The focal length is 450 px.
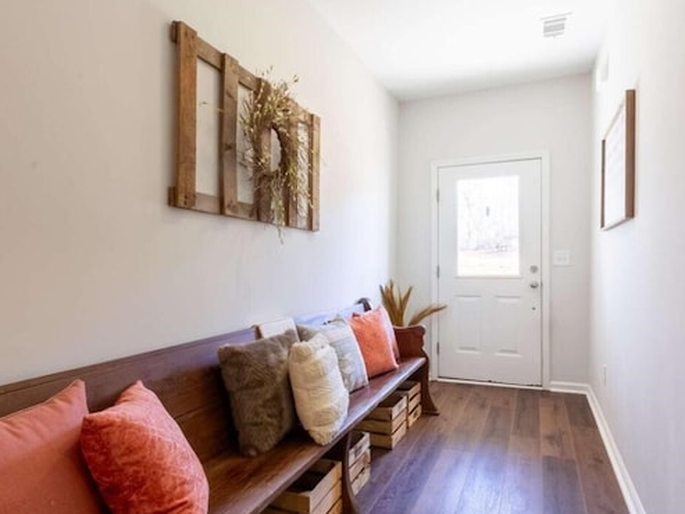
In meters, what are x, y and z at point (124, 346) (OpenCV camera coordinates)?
(-0.74, 0.30, 1.51)

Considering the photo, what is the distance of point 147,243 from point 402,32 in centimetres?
240

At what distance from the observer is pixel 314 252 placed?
2811 mm

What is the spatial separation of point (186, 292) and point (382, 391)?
1200 millimetres

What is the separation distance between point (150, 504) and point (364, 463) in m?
1.40

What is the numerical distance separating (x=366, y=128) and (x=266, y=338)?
7.25 ft

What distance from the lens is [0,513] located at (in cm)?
88

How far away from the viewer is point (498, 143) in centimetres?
409

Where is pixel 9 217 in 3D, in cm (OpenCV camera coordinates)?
(-89, -10, 118)

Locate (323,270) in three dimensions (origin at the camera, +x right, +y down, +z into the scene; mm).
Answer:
(-128, 86, 2925)

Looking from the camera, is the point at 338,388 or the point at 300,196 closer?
the point at 338,388

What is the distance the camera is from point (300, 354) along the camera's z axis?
1.83 m

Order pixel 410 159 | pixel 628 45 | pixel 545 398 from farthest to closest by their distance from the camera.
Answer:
pixel 410 159 → pixel 545 398 → pixel 628 45

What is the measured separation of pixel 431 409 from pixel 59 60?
304cm

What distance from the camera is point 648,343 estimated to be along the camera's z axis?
6.07 ft

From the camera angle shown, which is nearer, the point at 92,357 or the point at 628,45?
the point at 92,357

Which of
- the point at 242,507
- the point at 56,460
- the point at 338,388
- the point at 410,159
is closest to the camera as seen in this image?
the point at 56,460

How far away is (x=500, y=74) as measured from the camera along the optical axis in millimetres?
3830

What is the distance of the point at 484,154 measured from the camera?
4.14 meters

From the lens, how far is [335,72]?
3117 mm

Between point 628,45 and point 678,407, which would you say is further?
point 628,45

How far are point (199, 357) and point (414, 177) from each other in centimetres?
316

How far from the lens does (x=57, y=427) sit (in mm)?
1069
